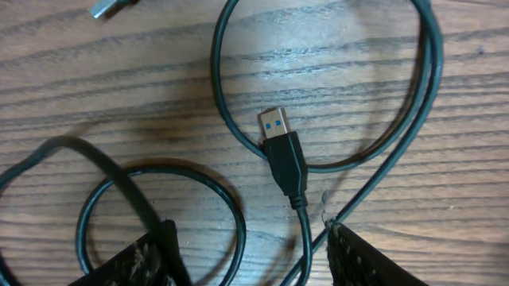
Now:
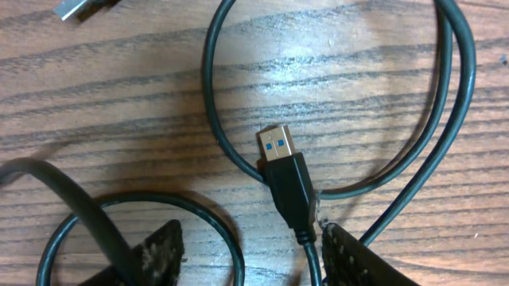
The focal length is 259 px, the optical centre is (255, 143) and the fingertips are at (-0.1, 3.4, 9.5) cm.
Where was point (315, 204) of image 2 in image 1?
[307, 177]
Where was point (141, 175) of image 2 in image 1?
[159, 150]
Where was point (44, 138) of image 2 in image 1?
[78, 118]
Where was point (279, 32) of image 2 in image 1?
[278, 26]
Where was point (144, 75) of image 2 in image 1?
[161, 64]
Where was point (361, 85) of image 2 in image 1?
[350, 73]
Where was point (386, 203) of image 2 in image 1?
[368, 178]
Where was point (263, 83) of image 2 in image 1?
[264, 71]
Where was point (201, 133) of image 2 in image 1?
[210, 115]
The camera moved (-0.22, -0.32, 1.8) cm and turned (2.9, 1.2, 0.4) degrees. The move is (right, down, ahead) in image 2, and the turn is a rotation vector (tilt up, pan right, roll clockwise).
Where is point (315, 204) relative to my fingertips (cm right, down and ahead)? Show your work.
Match in image 1: (307, 177)
Lens distortion: small
Corrected for the turn = (307, 177) rotated by (-2.9, -1.2, -0.4) degrees = (302, 190)
Disparity in y = 190 - 204 = -14 px
Pixels from centre = 190 - 143 = 47 px
Depth = (focal length · move down - pixels from centre · move ahead) / disparity = (259 · (-0.32) - 47 · 1.8) / (-14) = (-82.88 - 84.6) / (-14) = -167.48 / (-14) = 12.0 cm
Right of the camera = (x - centre x) · depth / focal length = (315 - 255) · 12.0 / 259 = 2.8 cm
Down from the camera = (y - centre y) · depth / focal length = (204 - 143) · 12.0 / 259 = 2.8 cm
From the fingertips = (right, down, depth) - fingertips = (2.8, 2.8, 12.0) - (-0.1, 3.4, 9.5) = (2.9, -0.6, 2.5) cm
Between the fingers? no
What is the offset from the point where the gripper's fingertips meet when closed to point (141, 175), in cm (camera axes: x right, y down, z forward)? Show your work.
Match in image 1: (159, 150)
Lens distortion: small
Corrected for the turn = (159, 150) rotated by (-2.9, -1.2, -0.4) degrees = (153, 164)
Disparity in x = 153 - 141 = 12 px
Pixels from centre = 153 - 255 = -102 px
Depth = (focal length · move right - pixels from centre · move ahead) / disparity = (259 · (-0.22) - (-102) · 1.8) / 12 = (-56.98 - (-183.6)) / 12 = 126.62 / 12 = 10.6 cm
Right of the camera = (x - centre x) · depth / focal length = (141 - 255) · 10.6 / 259 = -4.7 cm
Down from the camera = (y - centre y) · depth / focal length = (175 - 143) · 10.6 / 259 = 1.3 cm
From the fingertips = (right, down, depth) - fingertips = (-4.7, 1.3, 10.6) - (-0.1, 3.4, 9.5) = (-4.6, -2.1, 1.1) cm
Between the fingers? no
